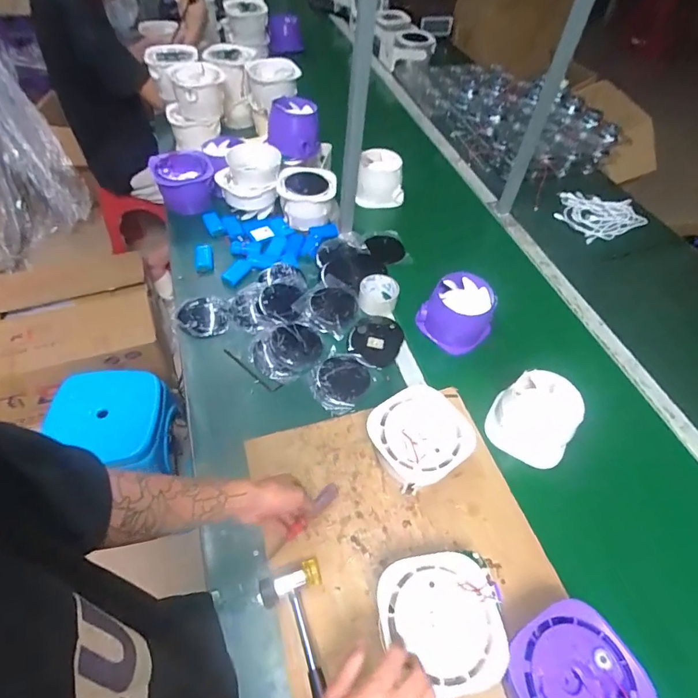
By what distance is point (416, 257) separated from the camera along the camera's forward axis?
1.263 m

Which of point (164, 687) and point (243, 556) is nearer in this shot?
point (164, 687)

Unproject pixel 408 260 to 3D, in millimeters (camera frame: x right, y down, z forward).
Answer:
(145, -217, 1094)

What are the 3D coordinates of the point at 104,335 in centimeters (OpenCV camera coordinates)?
(-77.6, -4.3, 141.7)

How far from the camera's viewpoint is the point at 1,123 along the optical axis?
1.808 m

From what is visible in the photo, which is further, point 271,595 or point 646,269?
point 646,269

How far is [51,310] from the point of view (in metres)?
1.421

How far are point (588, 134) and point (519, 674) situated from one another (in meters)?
1.462

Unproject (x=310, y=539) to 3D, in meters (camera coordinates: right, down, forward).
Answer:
(-0.057, 0.280, 0.658)

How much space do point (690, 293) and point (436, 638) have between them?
107.7 cm

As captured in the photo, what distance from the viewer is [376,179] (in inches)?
47.25

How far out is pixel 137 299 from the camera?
1.495 metres

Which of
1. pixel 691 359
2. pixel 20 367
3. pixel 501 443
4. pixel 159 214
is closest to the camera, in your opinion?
pixel 501 443

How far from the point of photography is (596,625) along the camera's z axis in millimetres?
530

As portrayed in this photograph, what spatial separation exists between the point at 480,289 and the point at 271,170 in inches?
22.24

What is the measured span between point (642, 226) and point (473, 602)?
3.805 ft

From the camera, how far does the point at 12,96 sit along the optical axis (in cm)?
177.4

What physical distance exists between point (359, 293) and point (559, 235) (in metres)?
0.652

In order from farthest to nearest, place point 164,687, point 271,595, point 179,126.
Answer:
1. point 179,126
2. point 271,595
3. point 164,687

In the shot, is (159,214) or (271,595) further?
(159,214)

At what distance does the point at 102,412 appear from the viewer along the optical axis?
44.03 inches

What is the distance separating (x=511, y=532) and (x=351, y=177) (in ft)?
2.647

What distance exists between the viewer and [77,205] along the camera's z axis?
195.9cm
